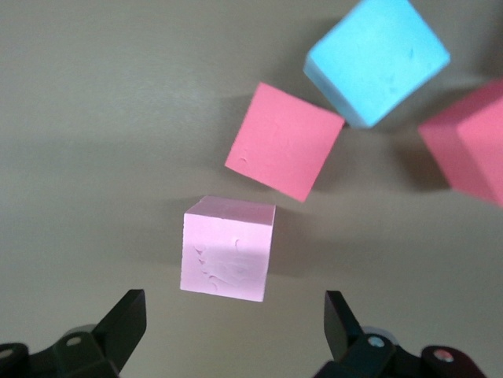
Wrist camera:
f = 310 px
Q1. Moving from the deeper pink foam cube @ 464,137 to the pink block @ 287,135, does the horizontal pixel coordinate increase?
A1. No

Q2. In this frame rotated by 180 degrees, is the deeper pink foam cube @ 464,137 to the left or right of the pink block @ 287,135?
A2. Left

